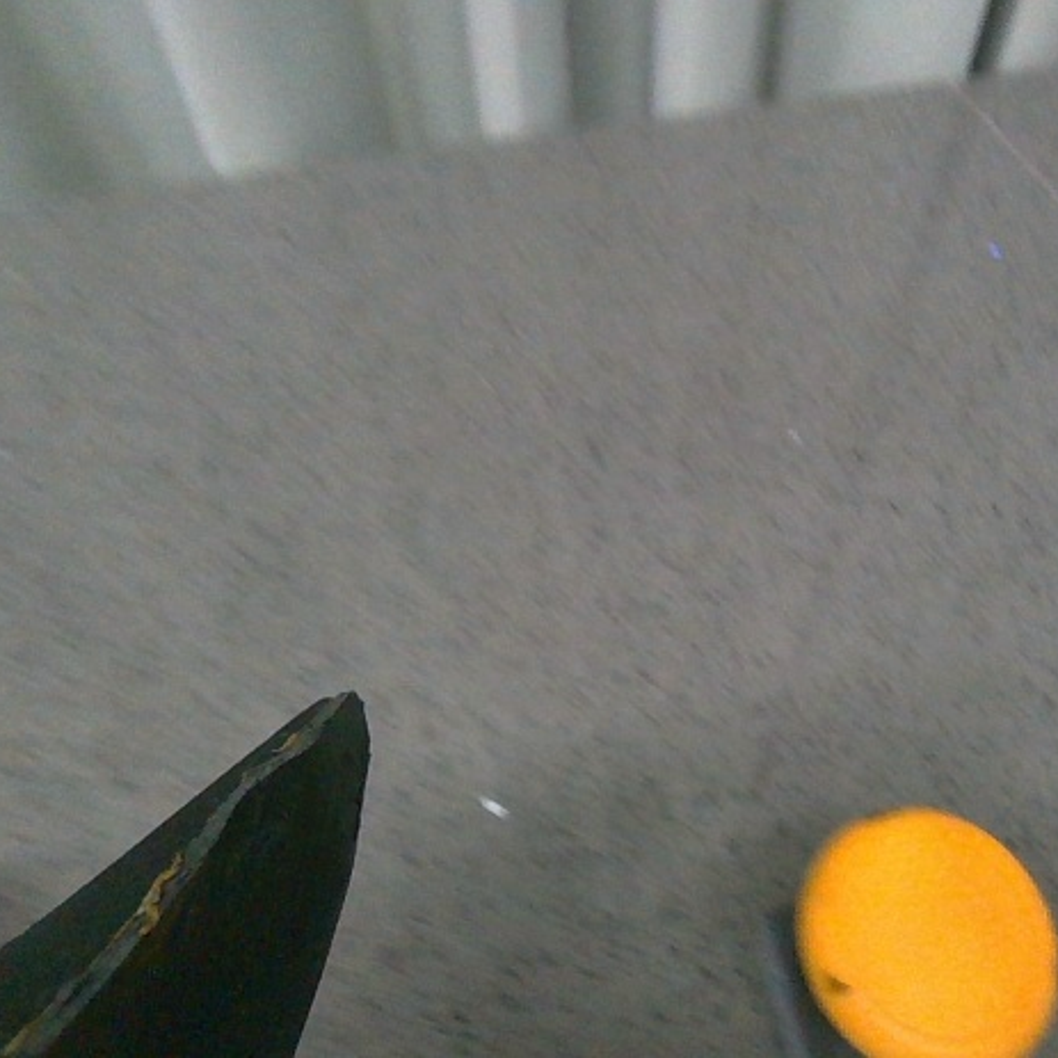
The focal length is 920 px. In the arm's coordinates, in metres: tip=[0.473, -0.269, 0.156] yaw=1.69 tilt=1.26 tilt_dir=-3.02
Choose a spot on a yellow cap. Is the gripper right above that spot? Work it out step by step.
Yellow cap: at (928, 938)
Spot straight below the gripper: (663, 1014)
Error right in the image ≈ 0.035 m
Error up in the image ≈ -0.007 m, after correcting for the viewing angle (in raw pixels, the point is above the landing spot)
Image right, in the arm's axes = (cos(yaw), sin(yaw)) = (cos(1.69), sin(1.69)) = (-0.119, 0.993)
Image up, in the arm's axes = (-sin(yaw), cos(yaw)) = (-0.993, -0.119)
Move = error right × image right + error up × image up = 0.035 × (-0.119, 0.993) + (-0.007) × (-0.993, -0.119) = (0.003, 0.036) m
Goal = tip + move = (0.473, -0.269) + (0.003, 0.036) = (0.476, -0.233) m
Length of the move = √(0.003² + 0.036²) = 0.036 m
Lined up (within 0.02 m)? 0.036 ≥ 0.02, so no
